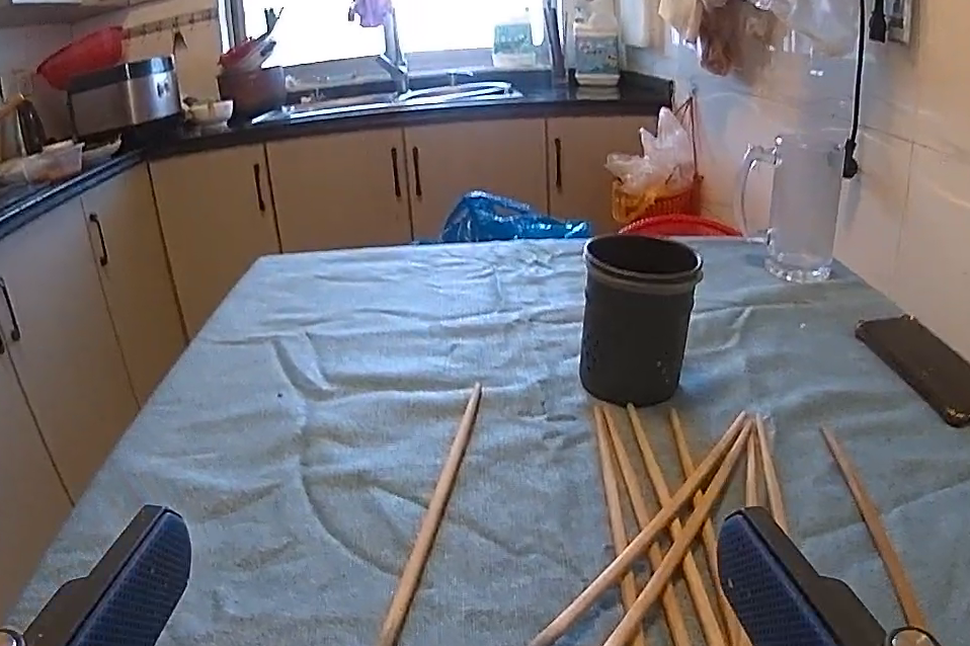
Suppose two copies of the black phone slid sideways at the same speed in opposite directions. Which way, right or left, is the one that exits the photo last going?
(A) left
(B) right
A
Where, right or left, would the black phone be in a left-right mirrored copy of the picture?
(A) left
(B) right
A
